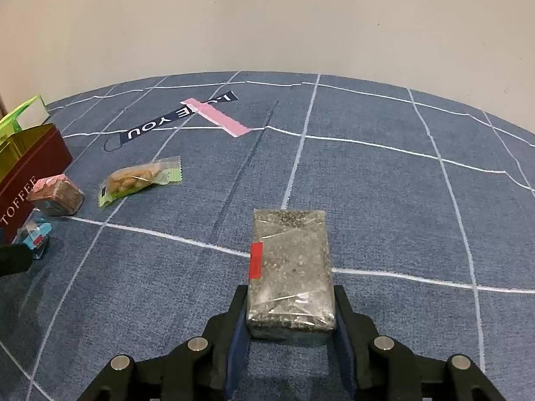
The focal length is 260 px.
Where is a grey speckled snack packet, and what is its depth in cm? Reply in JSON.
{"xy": [291, 287], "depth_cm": 10.3}
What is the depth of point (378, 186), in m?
0.179
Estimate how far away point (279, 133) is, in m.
0.221
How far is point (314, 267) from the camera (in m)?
0.109
